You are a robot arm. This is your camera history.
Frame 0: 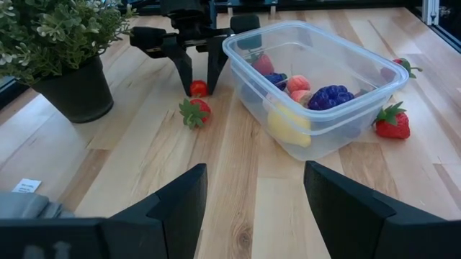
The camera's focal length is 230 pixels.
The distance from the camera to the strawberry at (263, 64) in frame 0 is 317 mm.
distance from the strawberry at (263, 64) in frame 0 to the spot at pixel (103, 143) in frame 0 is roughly 232 mm
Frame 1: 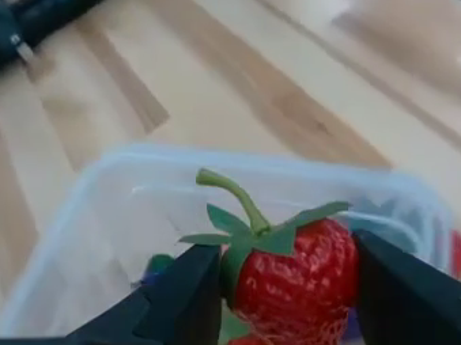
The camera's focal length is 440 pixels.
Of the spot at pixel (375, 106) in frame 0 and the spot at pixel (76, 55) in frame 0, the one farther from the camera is the spot at pixel (76, 55) in frame 0.
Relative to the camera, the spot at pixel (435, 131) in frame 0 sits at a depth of 269 mm.
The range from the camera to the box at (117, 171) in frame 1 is 219 mm.
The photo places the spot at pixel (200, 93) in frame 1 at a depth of 355 mm.
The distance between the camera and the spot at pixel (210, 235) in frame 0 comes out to 203 mm.
